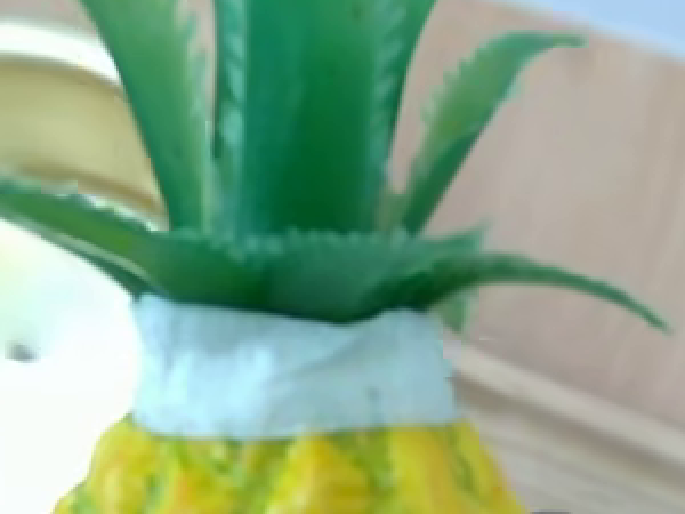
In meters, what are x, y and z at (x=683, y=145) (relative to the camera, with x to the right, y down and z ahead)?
(0.123, -0.040, 0.314)

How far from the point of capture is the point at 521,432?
0.865 feet

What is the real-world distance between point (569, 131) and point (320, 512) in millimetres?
262

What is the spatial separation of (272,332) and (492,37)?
10.21 inches

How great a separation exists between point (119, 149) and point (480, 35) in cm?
15.4

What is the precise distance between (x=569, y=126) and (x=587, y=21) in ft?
0.155

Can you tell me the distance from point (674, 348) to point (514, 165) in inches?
3.34

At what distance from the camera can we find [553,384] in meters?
0.255

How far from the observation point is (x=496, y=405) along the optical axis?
26.7 cm

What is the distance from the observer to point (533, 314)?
0.290 metres

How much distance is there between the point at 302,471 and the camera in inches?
3.30

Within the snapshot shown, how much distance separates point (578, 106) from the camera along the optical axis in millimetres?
324

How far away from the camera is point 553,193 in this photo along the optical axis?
310 mm

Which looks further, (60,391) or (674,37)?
(674,37)

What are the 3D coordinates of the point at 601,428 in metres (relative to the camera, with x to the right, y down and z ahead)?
(0.075, 0.049, 0.248)

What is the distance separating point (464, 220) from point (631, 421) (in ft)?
0.308

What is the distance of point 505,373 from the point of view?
257 mm

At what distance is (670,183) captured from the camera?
1.009 ft

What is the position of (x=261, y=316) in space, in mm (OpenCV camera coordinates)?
(-8, 6, 91)
